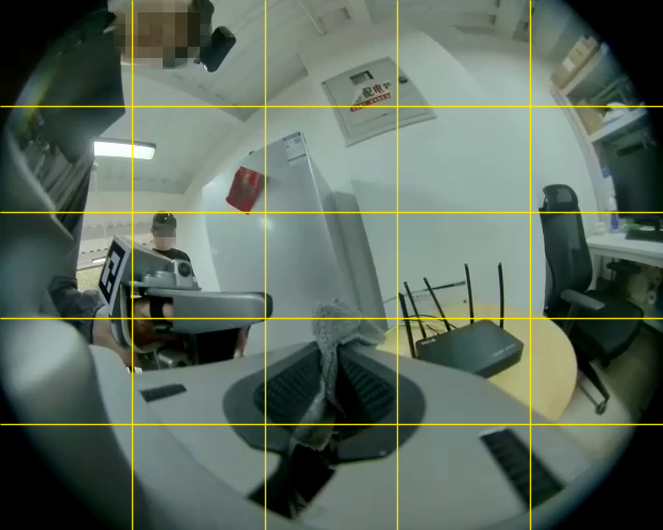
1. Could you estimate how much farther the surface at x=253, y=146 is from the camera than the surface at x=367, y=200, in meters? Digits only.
0.504
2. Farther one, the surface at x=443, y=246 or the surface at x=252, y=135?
surface at x=252, y=135
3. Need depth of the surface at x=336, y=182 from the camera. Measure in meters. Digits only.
0.963
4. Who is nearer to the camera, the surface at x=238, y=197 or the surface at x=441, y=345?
surface at x=441, y=345
